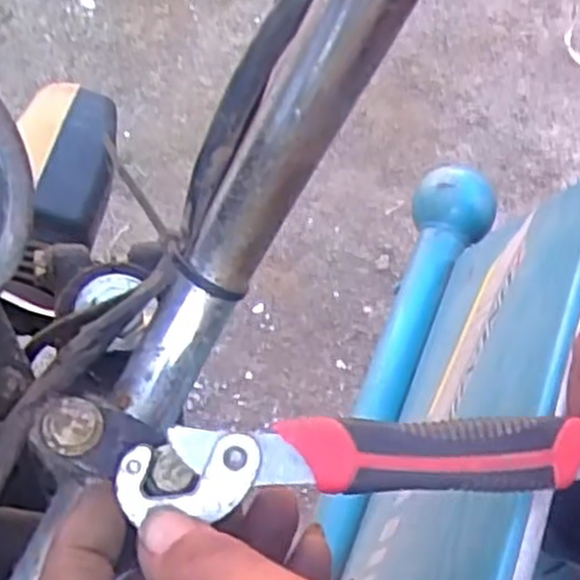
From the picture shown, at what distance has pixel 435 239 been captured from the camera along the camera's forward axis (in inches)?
20.57

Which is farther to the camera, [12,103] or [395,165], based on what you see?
[12,103]

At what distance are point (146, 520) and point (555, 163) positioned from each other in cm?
106.5

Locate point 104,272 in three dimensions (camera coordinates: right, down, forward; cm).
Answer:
(-6.8, -0.6, 30.0)

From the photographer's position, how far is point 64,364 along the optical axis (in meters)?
0.262

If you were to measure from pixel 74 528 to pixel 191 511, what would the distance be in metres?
0.032

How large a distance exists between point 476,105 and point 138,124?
1.781ft

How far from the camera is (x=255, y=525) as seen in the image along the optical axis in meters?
0.245

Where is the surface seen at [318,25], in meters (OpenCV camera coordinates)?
(0.007, -0.063, 0.190)

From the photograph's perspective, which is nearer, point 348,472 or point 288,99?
point 288,99

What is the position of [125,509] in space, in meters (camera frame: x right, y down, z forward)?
(-0.046, 0.062, 0.227)

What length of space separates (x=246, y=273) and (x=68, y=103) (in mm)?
200

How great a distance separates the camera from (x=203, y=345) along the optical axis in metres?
0.264

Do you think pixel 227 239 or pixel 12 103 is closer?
pixel 227 239

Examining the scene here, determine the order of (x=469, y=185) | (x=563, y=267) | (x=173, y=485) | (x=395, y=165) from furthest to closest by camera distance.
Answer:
(x=395, y=165)
(x=469, y=185)
(x=563, y=267)
(x=173, y=485)

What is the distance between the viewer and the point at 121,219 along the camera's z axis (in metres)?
1.242

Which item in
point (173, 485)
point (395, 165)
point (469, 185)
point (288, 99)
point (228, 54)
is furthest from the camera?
point (228, 54)

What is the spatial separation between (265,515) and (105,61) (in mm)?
1250

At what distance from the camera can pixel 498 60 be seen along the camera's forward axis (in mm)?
1256

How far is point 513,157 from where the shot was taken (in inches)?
45.97

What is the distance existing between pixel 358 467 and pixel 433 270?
29.7 cm

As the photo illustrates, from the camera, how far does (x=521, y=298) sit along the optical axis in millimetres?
335

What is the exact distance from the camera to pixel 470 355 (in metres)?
0.372
